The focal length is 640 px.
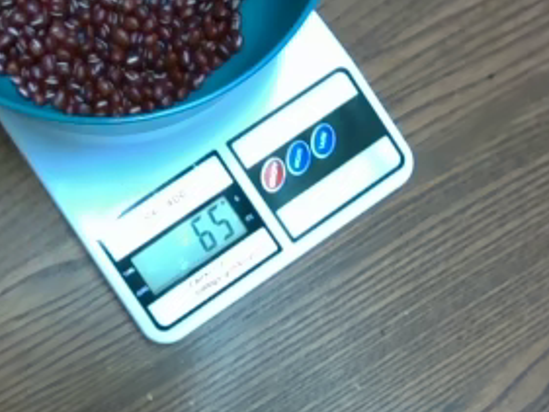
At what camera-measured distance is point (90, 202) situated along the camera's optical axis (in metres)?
0.278

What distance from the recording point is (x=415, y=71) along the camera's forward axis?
0.345 meters

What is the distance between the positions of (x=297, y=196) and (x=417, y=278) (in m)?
0.073

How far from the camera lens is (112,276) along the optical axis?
0.276 m

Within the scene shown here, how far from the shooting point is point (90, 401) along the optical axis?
0.280m

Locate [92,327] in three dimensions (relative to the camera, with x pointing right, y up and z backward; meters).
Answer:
(-0.085, -0.057, -0.287)

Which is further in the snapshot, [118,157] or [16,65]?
[118,157]

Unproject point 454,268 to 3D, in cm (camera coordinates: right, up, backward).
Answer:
(8.5, -3.1, -32.8)

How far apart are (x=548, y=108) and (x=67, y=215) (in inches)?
9.71

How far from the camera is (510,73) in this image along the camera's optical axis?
13.96 inches

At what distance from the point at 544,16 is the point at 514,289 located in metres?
0.144

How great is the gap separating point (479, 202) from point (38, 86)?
0.717ft

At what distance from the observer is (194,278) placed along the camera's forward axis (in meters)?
0.285

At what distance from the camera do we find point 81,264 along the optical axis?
0.291 m

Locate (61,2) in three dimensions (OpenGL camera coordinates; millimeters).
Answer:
(-91, 87, -265)

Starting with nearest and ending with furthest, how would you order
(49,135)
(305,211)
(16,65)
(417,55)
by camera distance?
(16,65) < (49,135) < (305,211) < (417,55)

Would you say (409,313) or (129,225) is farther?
(409,313)

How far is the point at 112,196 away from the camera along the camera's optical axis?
28.1 cm

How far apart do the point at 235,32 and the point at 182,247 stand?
96 mm

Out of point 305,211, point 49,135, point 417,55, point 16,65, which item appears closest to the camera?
point 16,65

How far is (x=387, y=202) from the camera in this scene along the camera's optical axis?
0.328 m

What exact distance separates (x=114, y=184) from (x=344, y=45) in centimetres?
14.0

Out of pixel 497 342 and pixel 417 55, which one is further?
pixel 417 55
